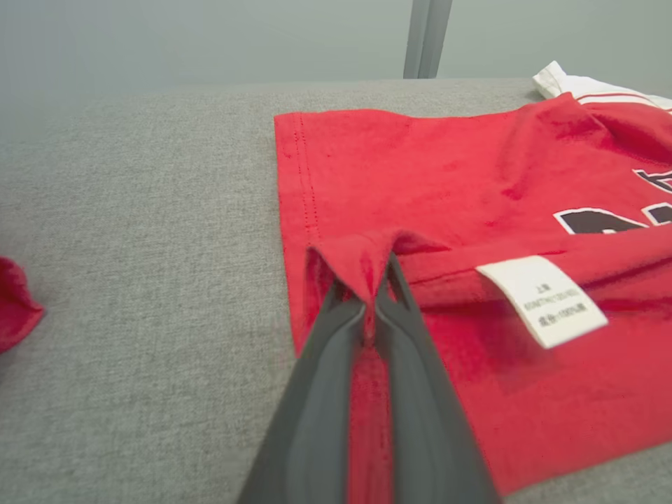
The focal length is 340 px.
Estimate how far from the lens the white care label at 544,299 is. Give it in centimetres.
9.8 centimetres

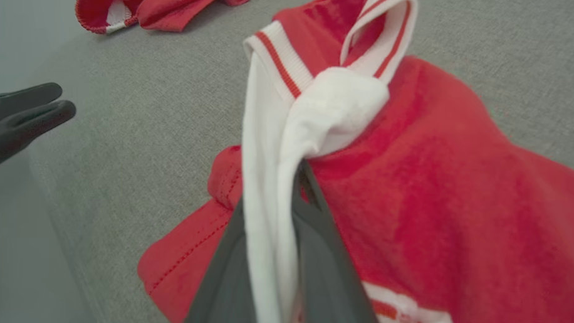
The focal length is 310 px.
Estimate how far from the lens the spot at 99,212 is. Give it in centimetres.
19.8 centimetres

